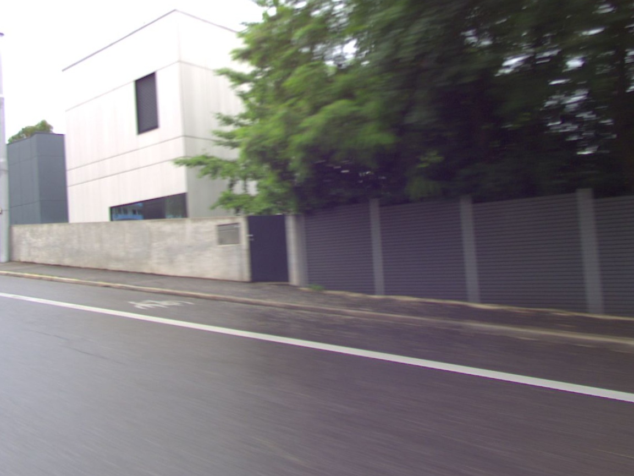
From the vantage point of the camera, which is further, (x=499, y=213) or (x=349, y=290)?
(x=349, y=290)

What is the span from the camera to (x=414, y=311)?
28.3 ft

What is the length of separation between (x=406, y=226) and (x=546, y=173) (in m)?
2.60

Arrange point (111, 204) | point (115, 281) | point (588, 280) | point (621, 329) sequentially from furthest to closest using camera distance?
1. point (111, 204)
2. point (115, 281)
3. point (588, 280)
4. point (621, 329)

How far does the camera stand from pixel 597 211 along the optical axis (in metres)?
8.28

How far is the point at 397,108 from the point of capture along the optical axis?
8228 mm

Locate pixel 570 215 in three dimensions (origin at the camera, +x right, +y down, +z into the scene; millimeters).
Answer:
(3773, -330, 8494)

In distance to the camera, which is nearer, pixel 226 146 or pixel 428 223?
pixel 428 223

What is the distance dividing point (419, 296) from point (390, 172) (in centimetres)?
311

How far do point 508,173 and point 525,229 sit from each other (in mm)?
988

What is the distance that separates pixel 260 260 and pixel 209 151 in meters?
6.26

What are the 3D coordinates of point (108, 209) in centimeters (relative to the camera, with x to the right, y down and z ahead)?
(-731, -97, 1875)

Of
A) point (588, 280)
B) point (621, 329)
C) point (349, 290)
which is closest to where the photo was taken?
point (621, 329)

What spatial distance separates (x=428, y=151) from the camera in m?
9.92

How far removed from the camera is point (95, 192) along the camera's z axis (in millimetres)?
19219

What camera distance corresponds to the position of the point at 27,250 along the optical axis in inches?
747

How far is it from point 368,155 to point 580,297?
4.63m

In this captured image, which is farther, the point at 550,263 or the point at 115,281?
the point at 115,281

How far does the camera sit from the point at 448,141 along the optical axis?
10.9 meters

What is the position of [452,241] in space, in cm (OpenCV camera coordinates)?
(231, 6, 961)

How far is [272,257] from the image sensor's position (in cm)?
1192

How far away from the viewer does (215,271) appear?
42.8ft

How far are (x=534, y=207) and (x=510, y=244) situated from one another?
26.4 inches
